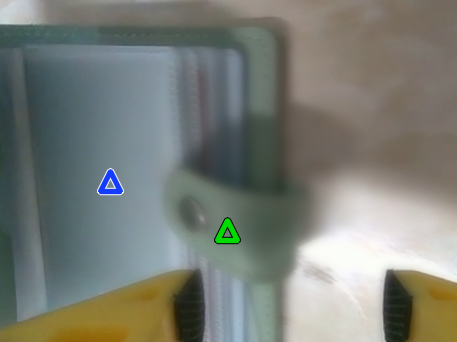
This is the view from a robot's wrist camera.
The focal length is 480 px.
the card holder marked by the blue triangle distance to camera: 13.3 cm
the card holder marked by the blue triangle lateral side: left
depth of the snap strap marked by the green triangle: 11.4 cm
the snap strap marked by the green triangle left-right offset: left by 1.6 cm
